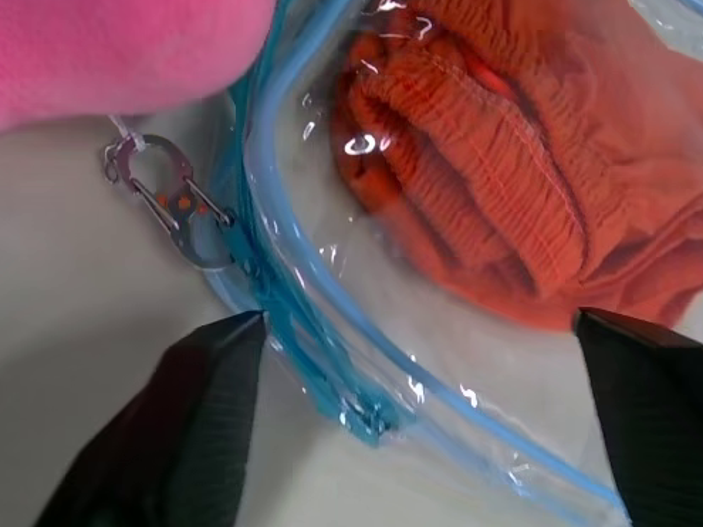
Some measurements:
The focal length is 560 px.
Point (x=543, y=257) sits 16.1cm from the camera.
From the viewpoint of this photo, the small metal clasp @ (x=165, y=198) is 13.7cm away.
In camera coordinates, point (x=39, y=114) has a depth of 10.7cm.
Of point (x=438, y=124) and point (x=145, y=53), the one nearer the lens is point (x=145, y=53).
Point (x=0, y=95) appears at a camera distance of 9.8cm.
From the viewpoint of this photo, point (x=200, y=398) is 6.8cm away.
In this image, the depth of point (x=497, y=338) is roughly 17.9cm.
